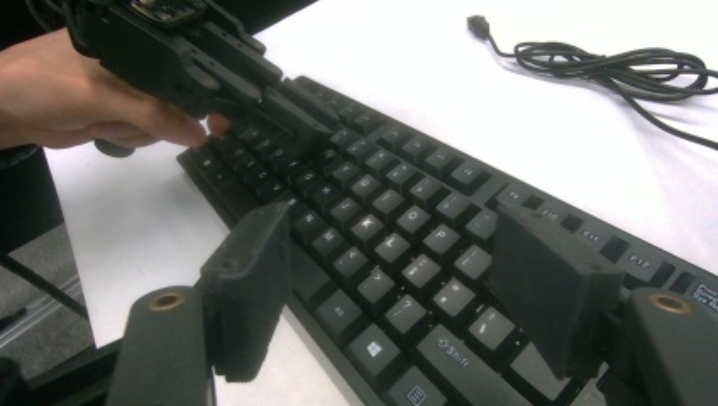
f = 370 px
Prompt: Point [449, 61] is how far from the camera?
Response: Measured from the camera, point [449, 61] is 32.1 cm away.

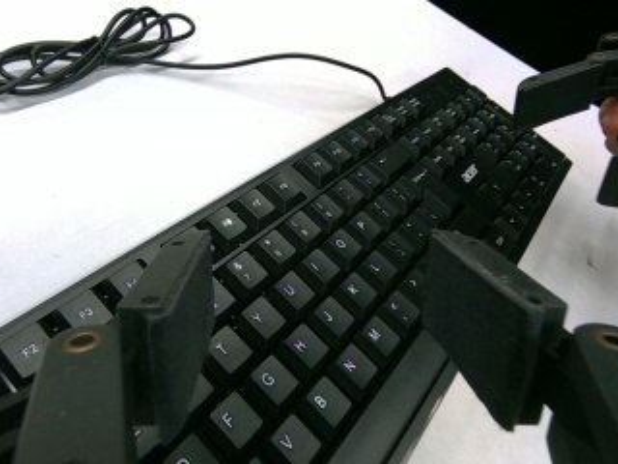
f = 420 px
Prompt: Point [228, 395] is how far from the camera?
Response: Measured from the camera, point [228, 395] is 14.0 cm away.

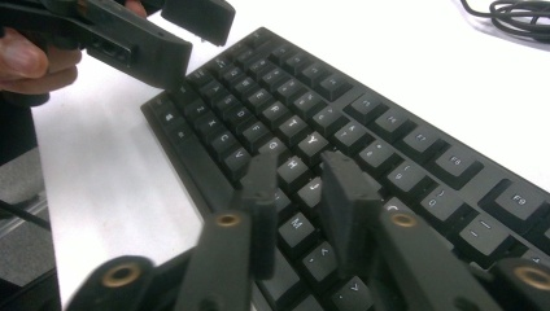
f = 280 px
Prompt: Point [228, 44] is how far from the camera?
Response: Measured from the camera, point [228, 44] is 28.2 cm away.

